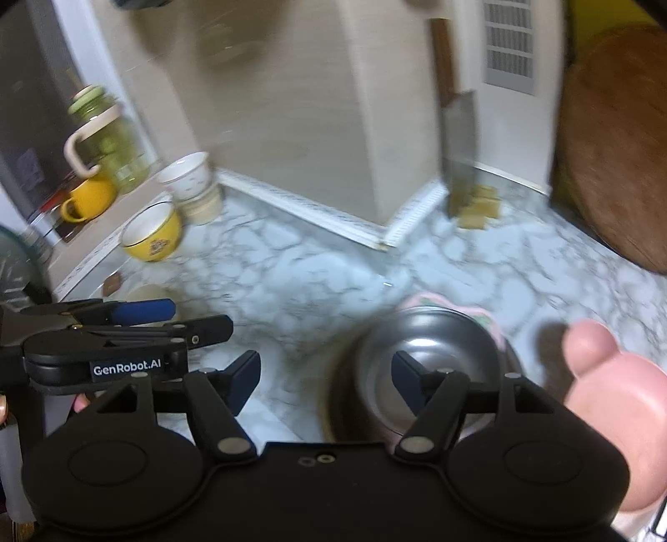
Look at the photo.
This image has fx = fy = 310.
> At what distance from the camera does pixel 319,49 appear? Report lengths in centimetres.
22.8 centimeters
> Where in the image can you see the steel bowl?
433,354
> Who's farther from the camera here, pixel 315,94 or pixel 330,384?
pixel 330,384
